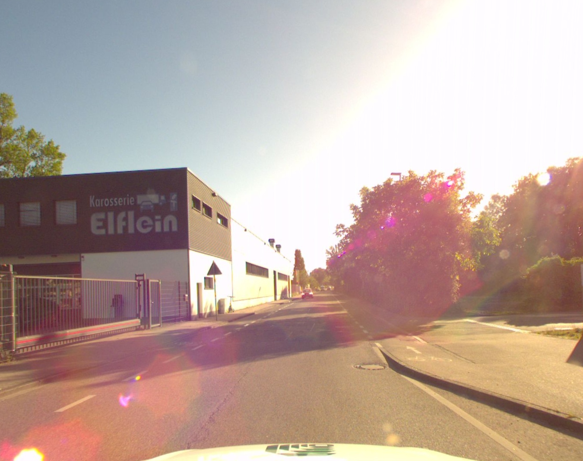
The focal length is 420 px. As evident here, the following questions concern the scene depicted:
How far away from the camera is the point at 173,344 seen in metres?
13.2

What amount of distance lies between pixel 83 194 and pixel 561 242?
5370 centimetres

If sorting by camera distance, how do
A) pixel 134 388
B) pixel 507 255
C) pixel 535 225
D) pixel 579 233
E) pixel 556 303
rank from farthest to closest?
pixel 507 255, pixel 535 225, pixel 579 233, pixel 556 303, pixel 134 388

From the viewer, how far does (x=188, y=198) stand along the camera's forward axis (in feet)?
76.2

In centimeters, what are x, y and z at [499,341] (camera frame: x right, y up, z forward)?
(557, -294, 1088)

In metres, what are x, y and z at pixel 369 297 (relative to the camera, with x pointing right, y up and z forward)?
(8.34, -7.01, 43.69)

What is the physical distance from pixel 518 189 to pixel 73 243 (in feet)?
254

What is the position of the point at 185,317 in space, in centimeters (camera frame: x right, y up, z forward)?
(-569, -466, 2224)

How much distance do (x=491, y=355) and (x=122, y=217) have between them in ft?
66.4

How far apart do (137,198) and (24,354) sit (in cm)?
1340

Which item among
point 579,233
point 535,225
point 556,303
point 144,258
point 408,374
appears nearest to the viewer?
point 408,374

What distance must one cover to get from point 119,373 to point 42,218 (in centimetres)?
1865

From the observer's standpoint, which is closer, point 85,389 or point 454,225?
point 85,389

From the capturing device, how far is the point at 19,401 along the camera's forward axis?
6.28 meters

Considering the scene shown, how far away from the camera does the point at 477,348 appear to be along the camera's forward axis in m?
9.95

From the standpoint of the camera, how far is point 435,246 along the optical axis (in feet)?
72.7

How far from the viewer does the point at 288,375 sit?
24.4 ft

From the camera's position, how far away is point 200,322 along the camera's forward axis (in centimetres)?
2093

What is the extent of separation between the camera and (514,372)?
6.73 metres

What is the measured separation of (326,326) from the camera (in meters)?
16.8

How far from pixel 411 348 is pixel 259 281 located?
35385mm

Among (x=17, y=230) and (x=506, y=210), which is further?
(x=506, y=210)
